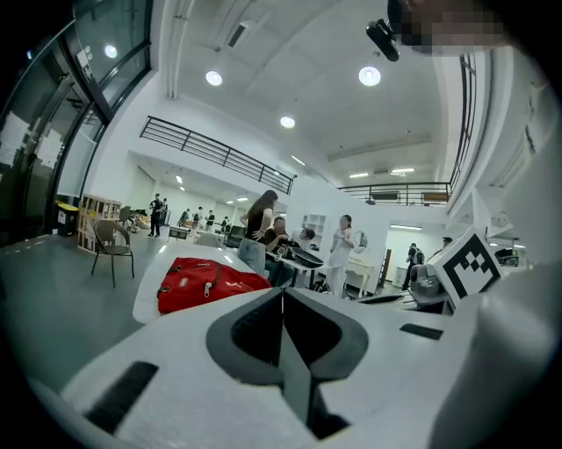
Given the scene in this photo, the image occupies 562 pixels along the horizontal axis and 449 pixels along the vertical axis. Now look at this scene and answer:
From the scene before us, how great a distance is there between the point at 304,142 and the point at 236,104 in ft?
11.287

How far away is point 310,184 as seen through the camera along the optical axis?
4.777 m

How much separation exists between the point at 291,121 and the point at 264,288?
5232mm

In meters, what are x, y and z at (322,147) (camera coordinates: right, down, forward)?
(2.093, -3.796, 5.919)

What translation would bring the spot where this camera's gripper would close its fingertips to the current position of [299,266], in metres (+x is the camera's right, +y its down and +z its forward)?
(0.204, 0.418, 1.309)

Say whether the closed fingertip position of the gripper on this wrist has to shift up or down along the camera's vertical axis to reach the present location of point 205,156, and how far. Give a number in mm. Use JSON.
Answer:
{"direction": "up", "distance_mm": 2328}

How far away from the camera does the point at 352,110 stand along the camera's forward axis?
3.539 metres

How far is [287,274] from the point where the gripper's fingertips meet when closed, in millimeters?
1993

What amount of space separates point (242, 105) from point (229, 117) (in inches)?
26.00

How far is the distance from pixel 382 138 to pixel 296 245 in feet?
20.097

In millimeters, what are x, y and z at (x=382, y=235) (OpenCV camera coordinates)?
(2525, 293, 2818)

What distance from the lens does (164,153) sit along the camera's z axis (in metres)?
2.976

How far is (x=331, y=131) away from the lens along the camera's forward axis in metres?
4.814

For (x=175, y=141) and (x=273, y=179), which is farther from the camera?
(x=273, y=179)

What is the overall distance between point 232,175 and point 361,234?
446.8 centimetres

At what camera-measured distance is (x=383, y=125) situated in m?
3.593

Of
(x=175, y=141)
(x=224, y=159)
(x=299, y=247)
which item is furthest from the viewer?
(x=224, y=159)

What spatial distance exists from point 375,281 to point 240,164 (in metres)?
5.566

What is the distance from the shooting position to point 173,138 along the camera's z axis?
3.105 meters

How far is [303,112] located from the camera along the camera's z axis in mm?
4186

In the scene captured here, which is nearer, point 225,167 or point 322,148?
point 225,167

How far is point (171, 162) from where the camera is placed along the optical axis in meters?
3.168

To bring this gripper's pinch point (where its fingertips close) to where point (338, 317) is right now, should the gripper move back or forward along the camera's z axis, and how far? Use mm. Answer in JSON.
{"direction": "back", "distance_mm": 50}

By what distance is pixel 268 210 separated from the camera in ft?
4.848

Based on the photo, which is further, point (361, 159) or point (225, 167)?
point (361, 159)

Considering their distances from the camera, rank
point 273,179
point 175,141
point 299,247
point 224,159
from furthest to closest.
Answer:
point 273,179 > point 224,159 > point 175,141 > point 299,247

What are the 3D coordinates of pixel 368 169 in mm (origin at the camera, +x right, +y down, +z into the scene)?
(4924, -3045, 6360)
